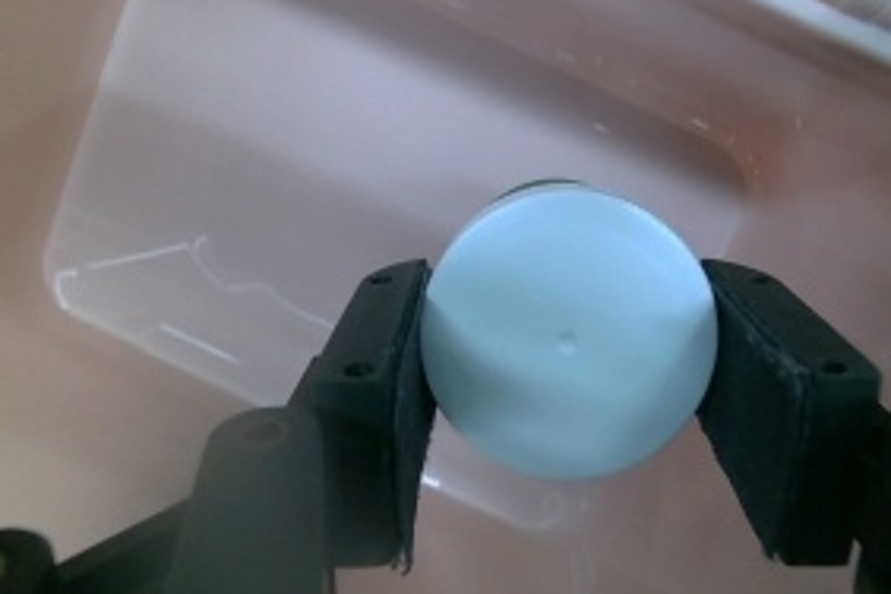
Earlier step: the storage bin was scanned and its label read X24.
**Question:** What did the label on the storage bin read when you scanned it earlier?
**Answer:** It read X24.

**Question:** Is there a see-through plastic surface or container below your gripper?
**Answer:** Yes, there is a translucent plastic container below the gripper.

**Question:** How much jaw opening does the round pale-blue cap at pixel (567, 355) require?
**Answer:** 3.9 centimeters

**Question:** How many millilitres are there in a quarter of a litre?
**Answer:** 250 millilitres

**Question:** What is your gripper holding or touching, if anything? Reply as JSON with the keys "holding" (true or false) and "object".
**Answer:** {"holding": true, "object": "round pale-blue cap or lid"}

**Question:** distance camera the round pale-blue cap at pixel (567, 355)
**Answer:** 9.0 centimeters

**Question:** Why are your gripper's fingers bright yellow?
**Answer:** They aren't yellow; they're black.

